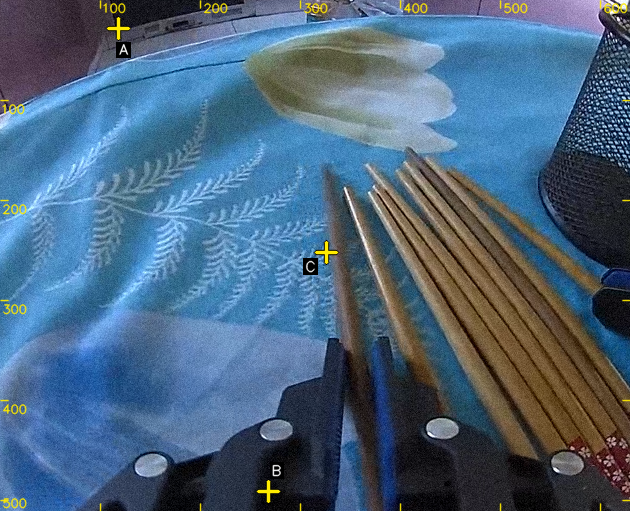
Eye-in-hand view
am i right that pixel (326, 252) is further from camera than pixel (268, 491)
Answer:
Yes
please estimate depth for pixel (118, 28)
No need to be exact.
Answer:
73 inches
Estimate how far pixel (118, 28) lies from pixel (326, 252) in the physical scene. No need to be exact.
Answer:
95 inches
